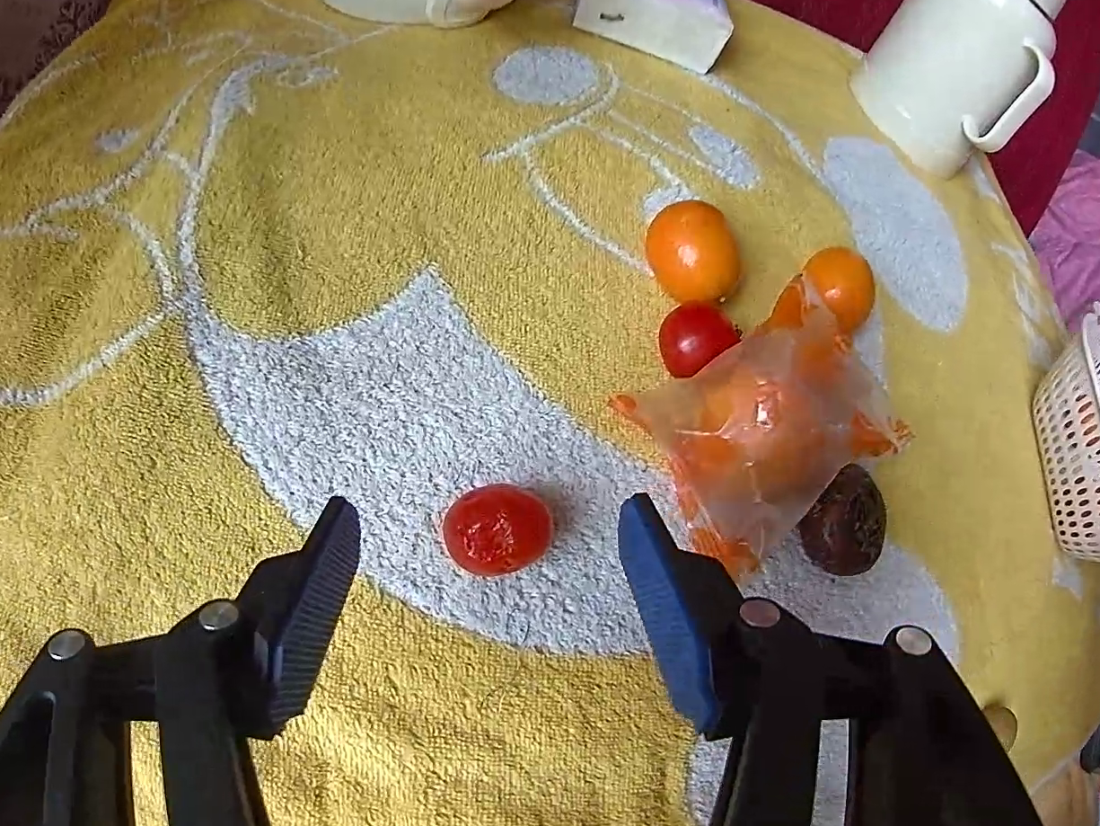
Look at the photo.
the wrinkled red fruit physical width (centimetres):
3
depth at the wrinkled red fruit (centimetres):
14
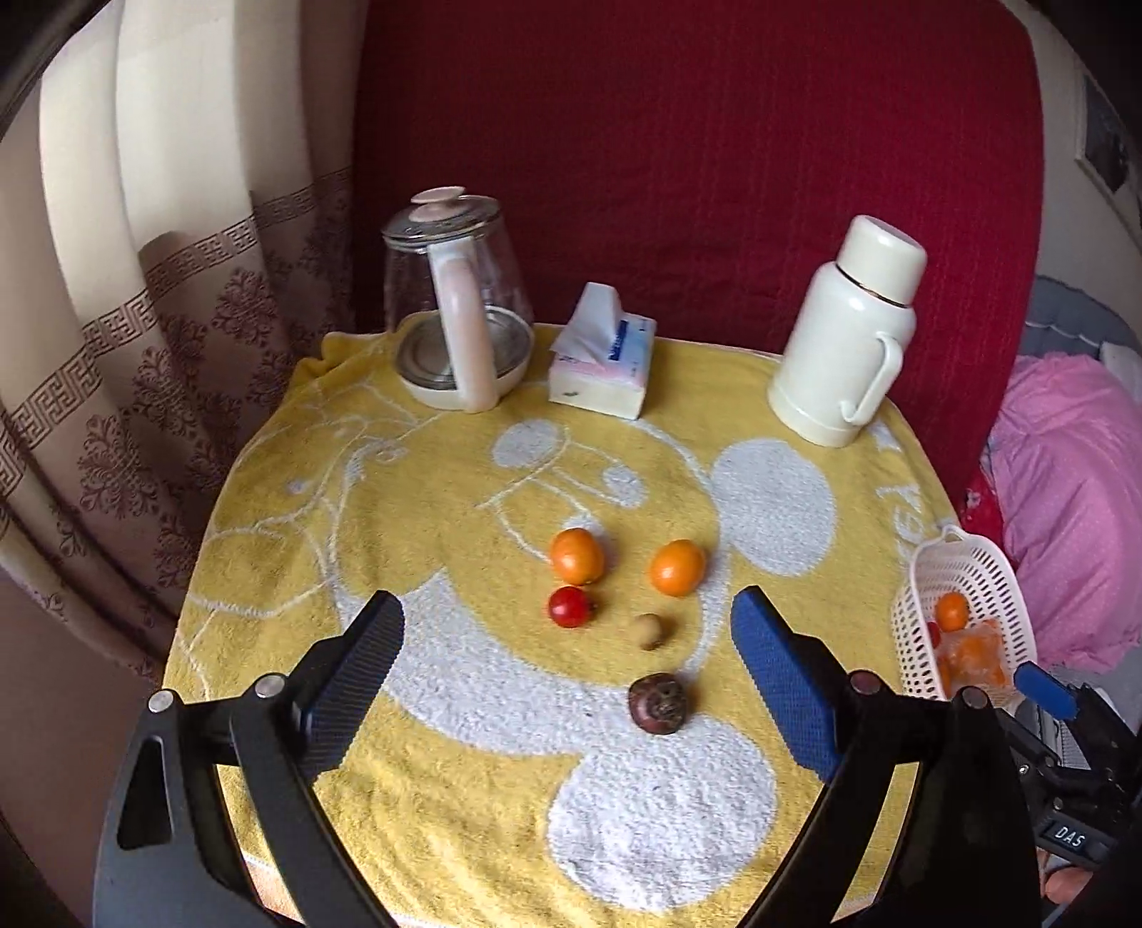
the red tomato physical width (centimetres):
3
depth at the yellow towel (centimetres):
35
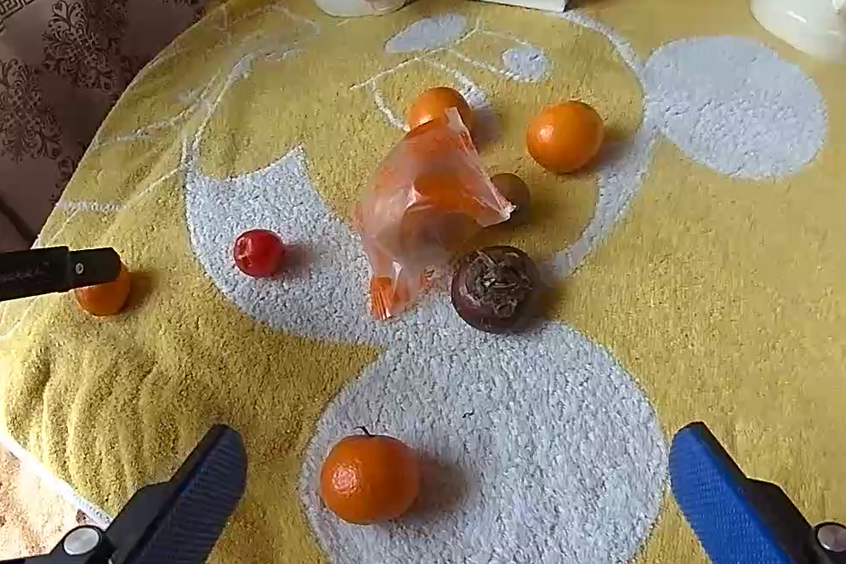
the dark round fruit physical width (centimetres):
4
depth at the red tomato (centimetres):
26
